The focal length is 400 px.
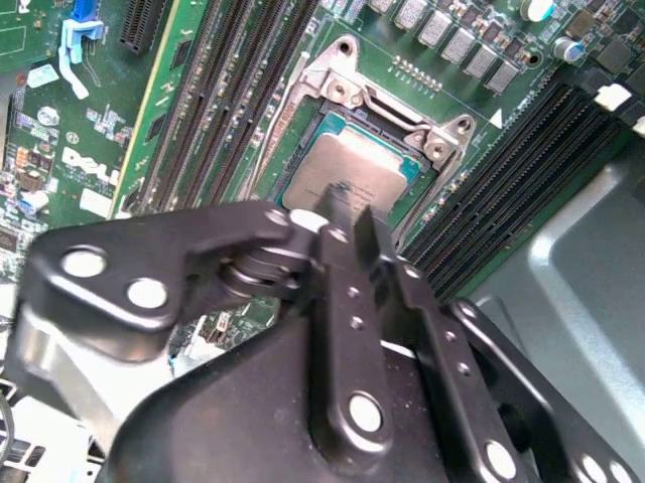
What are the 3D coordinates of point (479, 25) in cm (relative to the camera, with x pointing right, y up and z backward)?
(5.5, 7.5, -13.9)

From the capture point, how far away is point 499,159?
0.164 metres

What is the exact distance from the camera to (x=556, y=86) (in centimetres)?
14.6

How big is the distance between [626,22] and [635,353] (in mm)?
114

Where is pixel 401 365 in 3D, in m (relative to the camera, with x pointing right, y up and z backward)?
(0.018, -0.028, -0.089)

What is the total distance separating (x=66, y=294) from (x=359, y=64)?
0.126 meters

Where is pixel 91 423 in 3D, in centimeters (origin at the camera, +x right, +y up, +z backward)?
(-3.6, -2.8, -6.1)

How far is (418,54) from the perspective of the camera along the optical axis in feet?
0.478

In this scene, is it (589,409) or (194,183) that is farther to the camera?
(194,183)

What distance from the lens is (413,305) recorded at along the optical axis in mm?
107

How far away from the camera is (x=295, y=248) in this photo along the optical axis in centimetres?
10.9

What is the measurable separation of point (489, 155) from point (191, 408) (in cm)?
15.3

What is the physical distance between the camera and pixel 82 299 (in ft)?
0.199

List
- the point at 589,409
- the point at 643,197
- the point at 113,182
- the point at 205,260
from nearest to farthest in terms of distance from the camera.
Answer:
1. the point at 205,260
2. the point at 589,409
3. the point at 643,197
4. the point at 113,182

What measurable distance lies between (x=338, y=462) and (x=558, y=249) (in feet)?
0.532

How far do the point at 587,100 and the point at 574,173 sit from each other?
32mm

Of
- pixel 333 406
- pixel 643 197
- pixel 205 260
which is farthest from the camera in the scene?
pixel 643 197

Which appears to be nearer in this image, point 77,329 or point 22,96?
point 77,329

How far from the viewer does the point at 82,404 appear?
0.061 meters

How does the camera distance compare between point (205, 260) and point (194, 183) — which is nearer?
point (205, 260)

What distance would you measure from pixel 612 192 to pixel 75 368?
0.197 meters

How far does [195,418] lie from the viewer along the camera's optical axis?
0.056m

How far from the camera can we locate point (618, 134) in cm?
15.9
